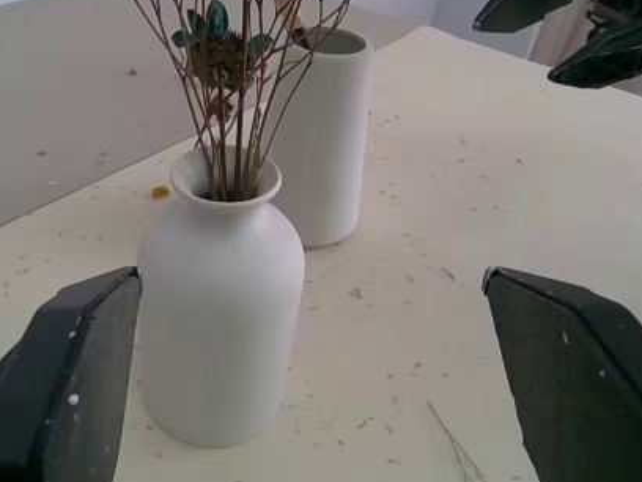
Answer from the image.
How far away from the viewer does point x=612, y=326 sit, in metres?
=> 0.080 m
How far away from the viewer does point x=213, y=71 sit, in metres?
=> 0.250 m
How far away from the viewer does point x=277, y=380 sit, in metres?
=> 0.303 m
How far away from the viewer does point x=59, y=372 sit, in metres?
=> 0.066 m
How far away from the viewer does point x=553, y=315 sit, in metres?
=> 0.087 m
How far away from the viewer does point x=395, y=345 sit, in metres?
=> 0.382 m
